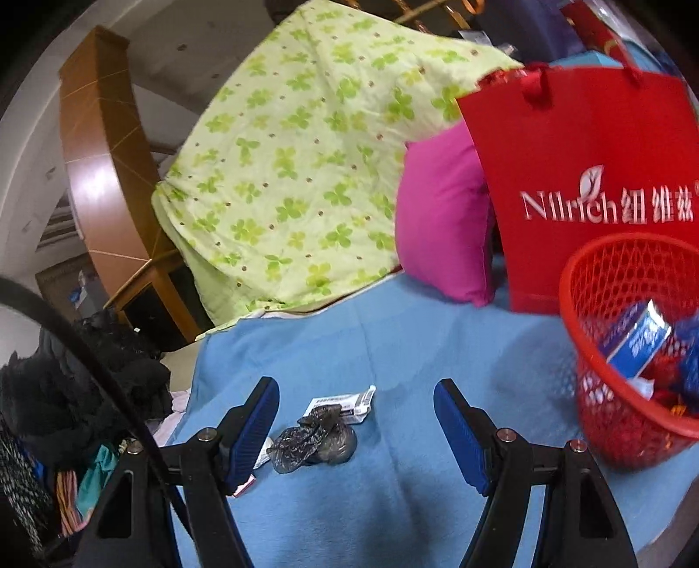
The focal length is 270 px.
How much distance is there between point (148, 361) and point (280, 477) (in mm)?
685

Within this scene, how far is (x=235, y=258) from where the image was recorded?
934 millimetres

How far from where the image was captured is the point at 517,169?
23.7 cm

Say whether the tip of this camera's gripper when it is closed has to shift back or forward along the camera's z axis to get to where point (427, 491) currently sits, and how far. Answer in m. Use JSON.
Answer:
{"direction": "forward", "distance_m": 0.074}

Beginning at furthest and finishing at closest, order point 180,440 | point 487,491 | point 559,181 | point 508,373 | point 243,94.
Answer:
point 243,94 > point 180,440 > point 508,373 > point 559,181 > point 487,491

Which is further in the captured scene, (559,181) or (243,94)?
(243,94)

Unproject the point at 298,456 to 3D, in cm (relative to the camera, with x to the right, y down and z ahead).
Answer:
(-5.9, 15.9, 25.0)

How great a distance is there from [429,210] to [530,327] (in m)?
0.278

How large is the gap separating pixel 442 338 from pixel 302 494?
0.300m

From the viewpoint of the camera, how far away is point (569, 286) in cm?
15.8

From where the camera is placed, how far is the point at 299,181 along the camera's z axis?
3.094ft

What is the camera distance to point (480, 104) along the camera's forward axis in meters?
0.216

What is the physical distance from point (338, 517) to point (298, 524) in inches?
2.00

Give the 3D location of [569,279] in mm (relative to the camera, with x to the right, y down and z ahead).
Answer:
(174, -23, 164)

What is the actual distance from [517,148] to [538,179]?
42 millimetres

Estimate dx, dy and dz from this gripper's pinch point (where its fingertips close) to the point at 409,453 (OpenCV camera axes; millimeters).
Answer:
(59, 120, 124)

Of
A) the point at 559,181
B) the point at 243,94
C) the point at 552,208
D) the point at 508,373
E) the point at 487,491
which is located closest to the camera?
the point at 487,491

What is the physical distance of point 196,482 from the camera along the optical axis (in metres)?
0.050

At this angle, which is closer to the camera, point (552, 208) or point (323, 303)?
point (552, 208)

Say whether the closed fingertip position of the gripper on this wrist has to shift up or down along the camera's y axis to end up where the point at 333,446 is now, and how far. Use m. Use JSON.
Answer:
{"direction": "down", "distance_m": 0.114}

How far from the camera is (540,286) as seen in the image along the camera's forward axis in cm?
30.6

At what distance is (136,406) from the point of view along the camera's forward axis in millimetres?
511

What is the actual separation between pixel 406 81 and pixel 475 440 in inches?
30.42

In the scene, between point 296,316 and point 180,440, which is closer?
point 180,440

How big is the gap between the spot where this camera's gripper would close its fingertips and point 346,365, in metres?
0.342

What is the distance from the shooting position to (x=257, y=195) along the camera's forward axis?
3.119ft

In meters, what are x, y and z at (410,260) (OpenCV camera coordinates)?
(0.132, -0.110, 0.613)
